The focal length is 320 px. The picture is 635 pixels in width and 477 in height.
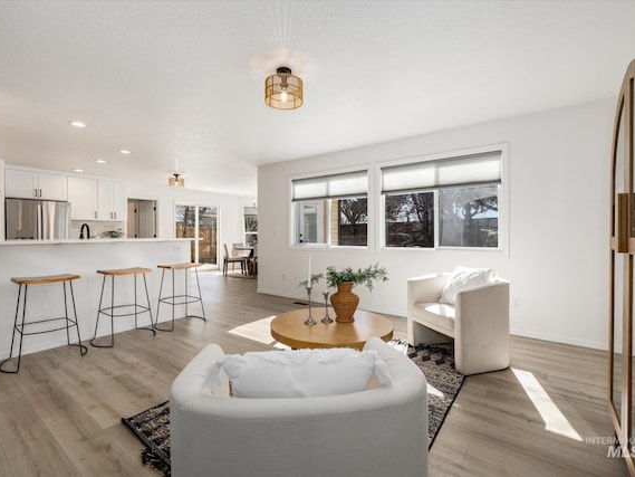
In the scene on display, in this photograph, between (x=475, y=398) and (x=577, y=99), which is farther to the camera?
(x=577, y=99)

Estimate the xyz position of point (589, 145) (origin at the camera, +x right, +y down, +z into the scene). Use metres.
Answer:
(2.77, -0.94, 3.33)

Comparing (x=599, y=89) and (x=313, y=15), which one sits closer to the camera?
(x=313, y=15)

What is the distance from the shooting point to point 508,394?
2327mm

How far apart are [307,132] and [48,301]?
137 inches

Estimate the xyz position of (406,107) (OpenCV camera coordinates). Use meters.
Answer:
(0.94, -1.39, 3.42)

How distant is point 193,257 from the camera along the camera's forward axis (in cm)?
980

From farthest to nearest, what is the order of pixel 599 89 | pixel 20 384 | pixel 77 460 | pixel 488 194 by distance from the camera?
pixel 488 194
pixel 599 89
pixel 20 384
pixel 77 460

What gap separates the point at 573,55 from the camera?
2478 mm

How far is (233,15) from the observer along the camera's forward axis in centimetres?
196

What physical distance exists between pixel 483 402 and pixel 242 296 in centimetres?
444

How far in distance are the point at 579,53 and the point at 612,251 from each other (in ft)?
5.32

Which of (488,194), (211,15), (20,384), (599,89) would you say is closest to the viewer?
(211,15)

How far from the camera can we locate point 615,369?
5.75 feet

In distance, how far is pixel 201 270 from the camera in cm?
975

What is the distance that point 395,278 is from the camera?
457 cm

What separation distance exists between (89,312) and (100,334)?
0.29 m

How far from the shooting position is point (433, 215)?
172 inches

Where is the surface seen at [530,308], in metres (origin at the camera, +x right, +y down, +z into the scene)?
(2.39, 0.79, 3.66)

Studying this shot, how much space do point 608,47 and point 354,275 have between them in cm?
248

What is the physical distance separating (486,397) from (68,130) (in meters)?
5.35

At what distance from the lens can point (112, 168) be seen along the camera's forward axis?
6307 millimetres

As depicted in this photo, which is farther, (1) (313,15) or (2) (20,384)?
(2) (20,384)
